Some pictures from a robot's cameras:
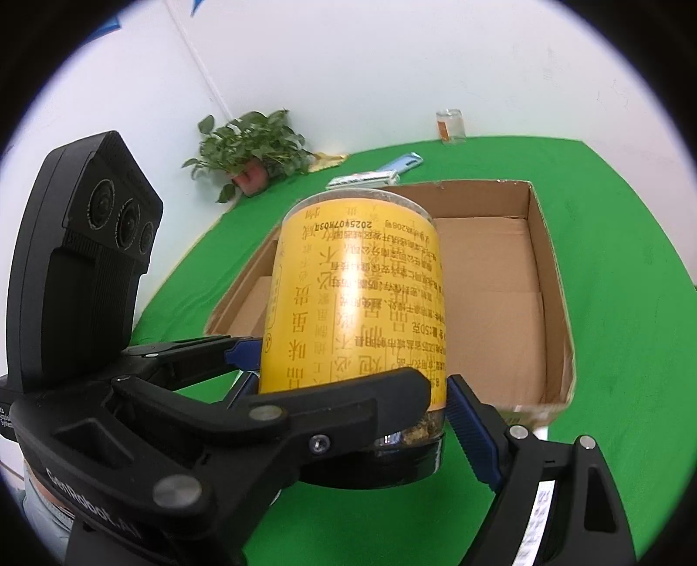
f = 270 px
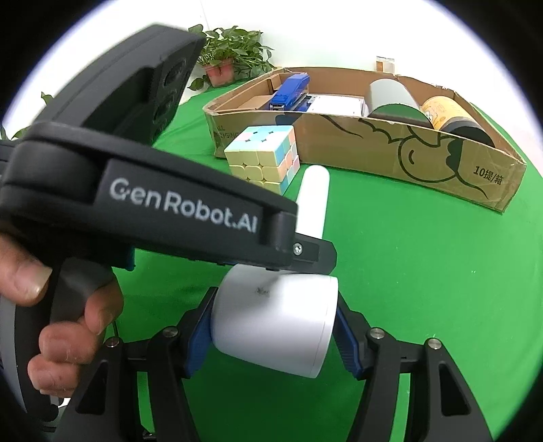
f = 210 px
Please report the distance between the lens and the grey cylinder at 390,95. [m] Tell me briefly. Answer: About 0.164 metres from the camera.
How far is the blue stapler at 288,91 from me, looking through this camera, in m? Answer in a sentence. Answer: It's roughly 0.228 metres from the lens.
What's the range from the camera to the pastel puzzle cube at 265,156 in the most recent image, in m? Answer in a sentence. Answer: It's roughly 0.181 metres from the lens.
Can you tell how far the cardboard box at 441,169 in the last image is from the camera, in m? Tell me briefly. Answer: 0.156 metres, roughly.
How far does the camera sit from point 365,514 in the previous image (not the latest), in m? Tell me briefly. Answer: Roughly 0.196 metres.
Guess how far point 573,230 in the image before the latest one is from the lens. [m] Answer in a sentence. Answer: The camera is 0.305 metres from point 573,230 in the image before the latest one.
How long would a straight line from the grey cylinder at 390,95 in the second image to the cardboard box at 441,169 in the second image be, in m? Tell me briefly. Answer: Estimated: 0.098 metres.
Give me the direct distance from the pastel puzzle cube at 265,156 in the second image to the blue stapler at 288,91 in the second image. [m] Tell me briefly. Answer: 0.129 metres or so.
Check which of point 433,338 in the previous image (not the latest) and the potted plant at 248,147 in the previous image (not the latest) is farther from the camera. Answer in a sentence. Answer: That would be the potted plant at 248,147 in the previous image (not the latest).
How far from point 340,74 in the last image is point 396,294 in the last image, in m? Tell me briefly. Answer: approx 0.484 metres
